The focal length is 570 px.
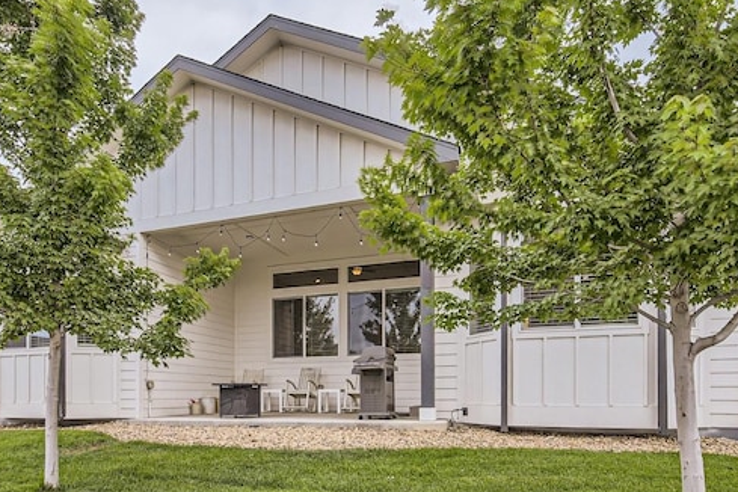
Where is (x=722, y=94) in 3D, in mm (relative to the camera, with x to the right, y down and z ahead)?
(1882, -811, 3171)

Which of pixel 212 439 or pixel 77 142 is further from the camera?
pixel 212 439

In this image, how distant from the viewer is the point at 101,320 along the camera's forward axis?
14.7ft

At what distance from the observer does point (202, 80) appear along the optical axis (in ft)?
31.3

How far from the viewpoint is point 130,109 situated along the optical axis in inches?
197

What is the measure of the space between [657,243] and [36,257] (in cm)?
412

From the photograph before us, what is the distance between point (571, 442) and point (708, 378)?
6.15ft

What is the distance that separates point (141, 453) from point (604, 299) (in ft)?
17.5

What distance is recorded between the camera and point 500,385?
782cm

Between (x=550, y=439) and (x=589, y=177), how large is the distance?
4827 millimetres

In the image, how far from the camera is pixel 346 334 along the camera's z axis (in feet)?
37.7

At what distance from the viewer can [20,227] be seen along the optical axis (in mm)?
4178

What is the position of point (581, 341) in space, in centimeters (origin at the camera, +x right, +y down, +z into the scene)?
(269, 121, 742)

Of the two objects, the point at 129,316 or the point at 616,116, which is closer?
the point at 616,116

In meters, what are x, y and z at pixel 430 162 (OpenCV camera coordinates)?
(0.39, -0.53, 3.67)

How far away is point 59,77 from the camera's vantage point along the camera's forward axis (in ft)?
13.1

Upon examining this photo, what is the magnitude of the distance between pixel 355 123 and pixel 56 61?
487cm

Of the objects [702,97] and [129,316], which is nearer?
[702,97]

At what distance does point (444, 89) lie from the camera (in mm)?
3013

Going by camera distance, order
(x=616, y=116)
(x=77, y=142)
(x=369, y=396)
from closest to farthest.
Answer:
(x=616, y=116) → (x=77, y=142) → (x=369, y=396)

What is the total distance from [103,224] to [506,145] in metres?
3.18

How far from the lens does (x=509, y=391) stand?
776cm

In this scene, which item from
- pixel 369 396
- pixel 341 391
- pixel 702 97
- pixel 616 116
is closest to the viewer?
pixel 702 97
